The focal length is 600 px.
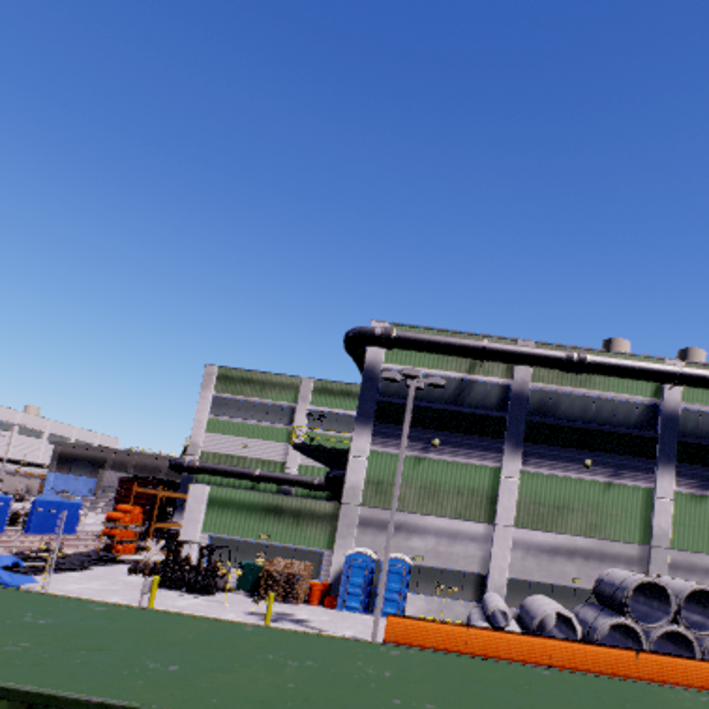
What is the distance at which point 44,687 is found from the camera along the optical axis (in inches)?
107

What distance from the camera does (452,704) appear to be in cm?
299

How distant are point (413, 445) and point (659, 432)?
1297 centimetres

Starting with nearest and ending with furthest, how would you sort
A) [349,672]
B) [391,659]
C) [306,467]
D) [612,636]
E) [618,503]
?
[349,672] < [391,659] < [612,636] < [618,503] < [306,467]

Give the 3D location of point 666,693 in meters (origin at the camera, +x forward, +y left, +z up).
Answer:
(3.69, -2.20, -2.40)

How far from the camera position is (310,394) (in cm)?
4968

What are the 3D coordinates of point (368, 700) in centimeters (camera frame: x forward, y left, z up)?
(293, -7, -180)

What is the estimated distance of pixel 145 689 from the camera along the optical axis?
2.81m

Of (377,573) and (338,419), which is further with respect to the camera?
(338,419)

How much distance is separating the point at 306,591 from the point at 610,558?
15.4 metres

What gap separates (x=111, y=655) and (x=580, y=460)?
97.1 ft

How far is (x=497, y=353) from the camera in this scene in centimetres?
3028

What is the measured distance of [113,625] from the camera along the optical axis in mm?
4089

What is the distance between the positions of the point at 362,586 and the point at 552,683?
84.7 feet

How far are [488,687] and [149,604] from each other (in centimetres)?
2161

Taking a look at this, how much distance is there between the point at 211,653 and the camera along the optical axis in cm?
359

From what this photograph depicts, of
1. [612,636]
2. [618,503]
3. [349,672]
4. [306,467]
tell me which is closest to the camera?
[349,672]

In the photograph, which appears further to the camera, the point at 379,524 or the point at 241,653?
the point at 379,524

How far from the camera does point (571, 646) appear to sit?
1904cm

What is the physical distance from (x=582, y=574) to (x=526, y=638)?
10168mm

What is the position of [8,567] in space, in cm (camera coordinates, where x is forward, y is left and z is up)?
(2807, 1491, -957)

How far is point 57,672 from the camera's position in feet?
9.70

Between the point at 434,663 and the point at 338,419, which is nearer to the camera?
the point at 434,663
